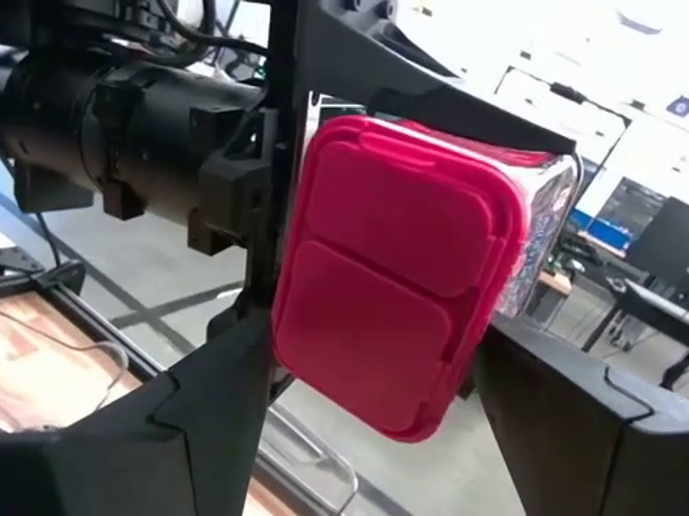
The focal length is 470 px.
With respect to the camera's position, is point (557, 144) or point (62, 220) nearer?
point (557, 144)

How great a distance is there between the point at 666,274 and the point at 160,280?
2.862 metres

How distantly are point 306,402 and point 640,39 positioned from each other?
11.428ft

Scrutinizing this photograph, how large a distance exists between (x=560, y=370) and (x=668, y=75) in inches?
167.74

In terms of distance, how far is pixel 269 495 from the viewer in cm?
50.2

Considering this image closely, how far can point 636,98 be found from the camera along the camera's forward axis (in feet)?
11.447

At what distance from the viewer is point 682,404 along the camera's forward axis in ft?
0.218

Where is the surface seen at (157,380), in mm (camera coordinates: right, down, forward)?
(-29, 19, 71)

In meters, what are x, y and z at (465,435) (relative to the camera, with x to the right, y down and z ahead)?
(0.653, 0.956, 2.535)

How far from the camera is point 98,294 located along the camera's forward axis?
2.061 m

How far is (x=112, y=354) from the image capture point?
574 millimetres

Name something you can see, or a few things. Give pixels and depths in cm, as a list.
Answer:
- pink lid [398, 300]: 9.3 cm

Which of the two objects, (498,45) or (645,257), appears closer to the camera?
(645,257)

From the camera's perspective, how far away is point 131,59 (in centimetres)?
17.2

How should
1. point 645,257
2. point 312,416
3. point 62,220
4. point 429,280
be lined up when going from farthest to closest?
point 645,257
point 62,220
point 312,416
point 429,280

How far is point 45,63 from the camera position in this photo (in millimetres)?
172

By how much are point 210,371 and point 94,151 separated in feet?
0.406

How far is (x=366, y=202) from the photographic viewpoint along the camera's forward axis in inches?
3.52
